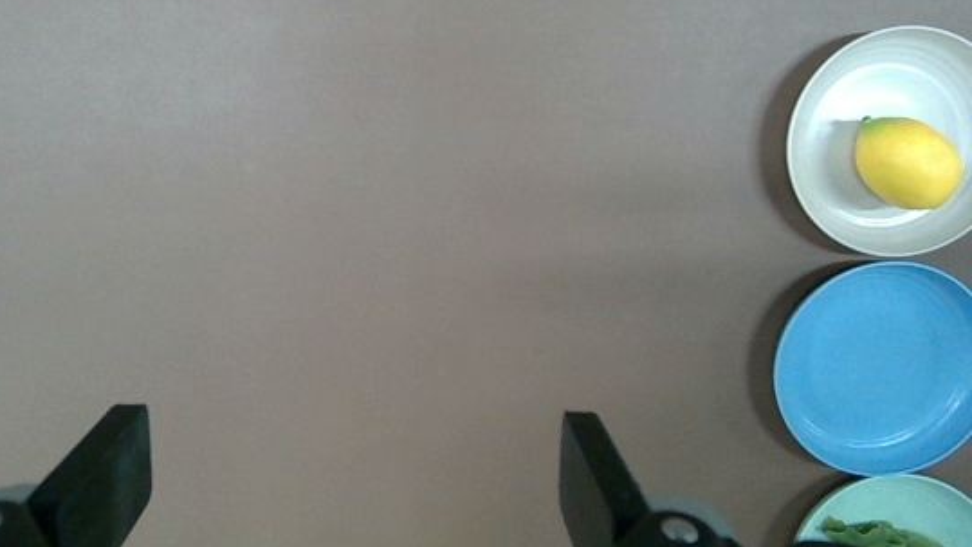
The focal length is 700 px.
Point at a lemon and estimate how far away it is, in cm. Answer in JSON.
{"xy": [907, 165], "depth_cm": 56.5}
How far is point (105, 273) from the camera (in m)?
0.62
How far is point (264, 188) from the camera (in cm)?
61.6
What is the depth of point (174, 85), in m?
0.61
